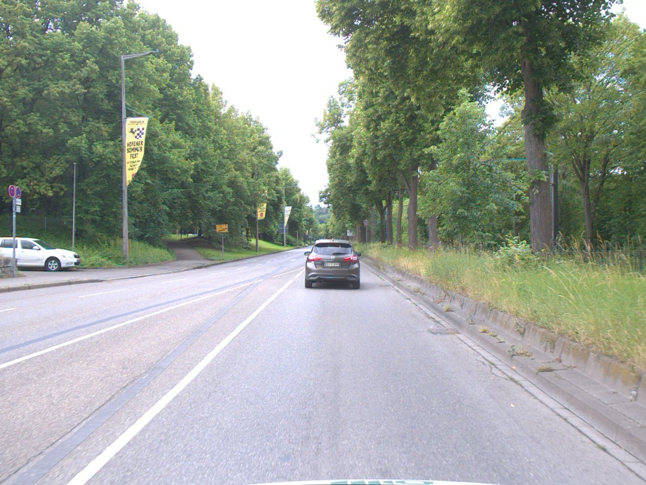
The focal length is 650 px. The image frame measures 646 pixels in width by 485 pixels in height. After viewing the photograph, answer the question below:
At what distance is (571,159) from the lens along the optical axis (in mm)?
39541

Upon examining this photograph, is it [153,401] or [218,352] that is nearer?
[153,401]

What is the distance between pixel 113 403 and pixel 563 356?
194 inches

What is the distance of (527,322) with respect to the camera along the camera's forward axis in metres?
9.13

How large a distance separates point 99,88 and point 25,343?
29.9 meters

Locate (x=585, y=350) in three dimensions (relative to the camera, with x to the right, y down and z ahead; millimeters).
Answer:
(2838, 1107, 6948)

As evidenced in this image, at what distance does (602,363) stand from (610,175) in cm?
4481

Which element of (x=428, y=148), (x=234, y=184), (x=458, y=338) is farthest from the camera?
(x=234, y=184)

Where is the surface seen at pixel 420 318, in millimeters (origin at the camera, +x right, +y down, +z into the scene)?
(1990, 1468, 13237)

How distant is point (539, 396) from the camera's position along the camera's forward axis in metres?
6.46

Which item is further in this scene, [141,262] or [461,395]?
[141,262]

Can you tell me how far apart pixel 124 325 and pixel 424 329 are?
5299 millimetres

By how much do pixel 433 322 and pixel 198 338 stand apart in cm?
456

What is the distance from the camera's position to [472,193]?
76.8 feet

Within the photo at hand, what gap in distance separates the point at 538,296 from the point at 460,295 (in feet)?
15.5

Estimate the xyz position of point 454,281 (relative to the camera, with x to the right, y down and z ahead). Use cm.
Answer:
(300, 85, 1474)

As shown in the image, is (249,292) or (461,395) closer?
(461,395)

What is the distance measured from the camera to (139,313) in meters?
13.5

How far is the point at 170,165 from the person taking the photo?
39316 millimetres

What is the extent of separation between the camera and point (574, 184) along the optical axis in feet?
164

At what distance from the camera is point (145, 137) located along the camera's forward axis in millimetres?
36104

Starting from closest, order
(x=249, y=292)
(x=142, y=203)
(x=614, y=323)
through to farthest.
(x=614, y=323) → (x=249, y=292) → (x=142, y=203)

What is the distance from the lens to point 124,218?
39.1m
